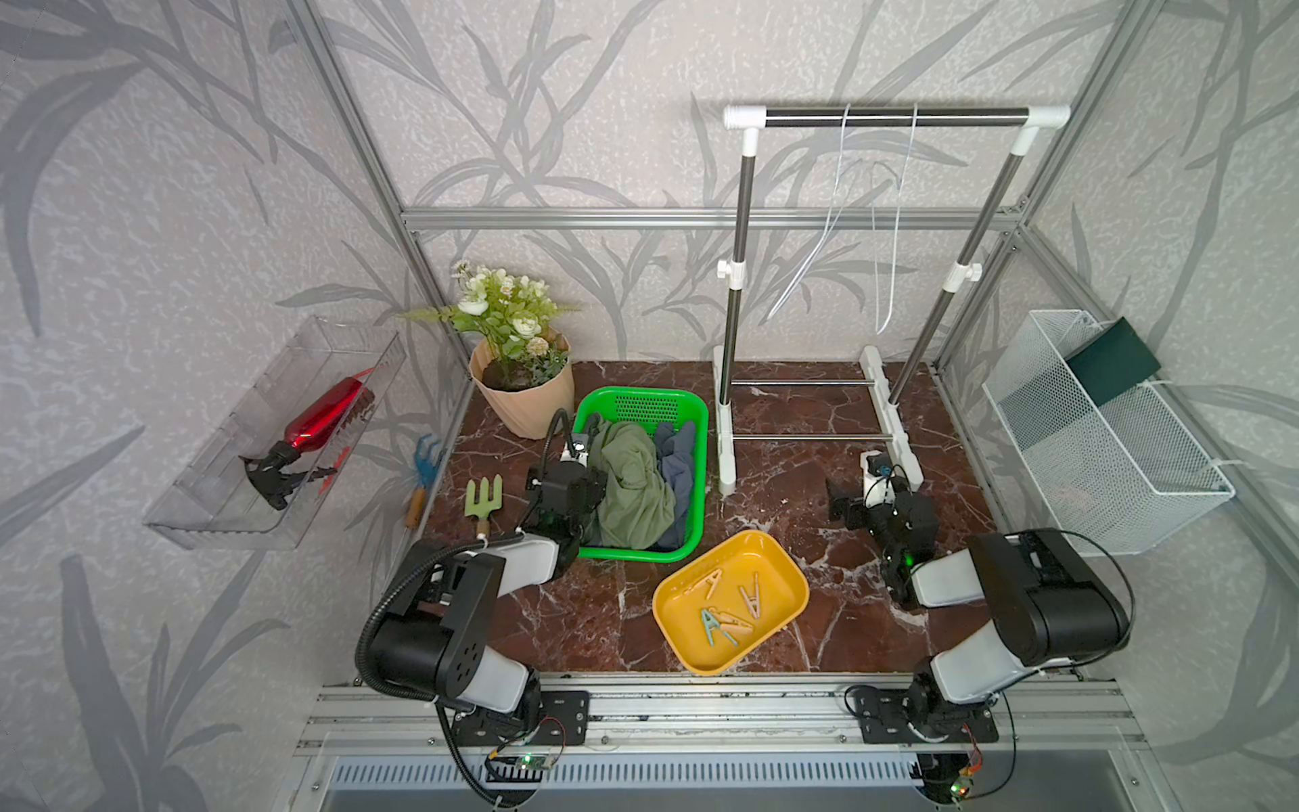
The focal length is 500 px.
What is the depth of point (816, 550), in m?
0.929
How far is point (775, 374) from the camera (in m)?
1.217
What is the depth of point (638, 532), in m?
0.851
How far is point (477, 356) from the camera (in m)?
1.016
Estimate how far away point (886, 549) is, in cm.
77.9
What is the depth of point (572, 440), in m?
0.812
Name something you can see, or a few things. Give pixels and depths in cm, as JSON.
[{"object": "yellow plastic tray", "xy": [732, 595], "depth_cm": 86.4}, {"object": "red spray bottle", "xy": [330, 414], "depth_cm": 67.8}, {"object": "white flower plant pot", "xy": [521, 357], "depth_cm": 99.5}]
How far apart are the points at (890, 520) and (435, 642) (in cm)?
62.0
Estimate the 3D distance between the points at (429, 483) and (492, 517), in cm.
20.8
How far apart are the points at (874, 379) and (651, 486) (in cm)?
60.6
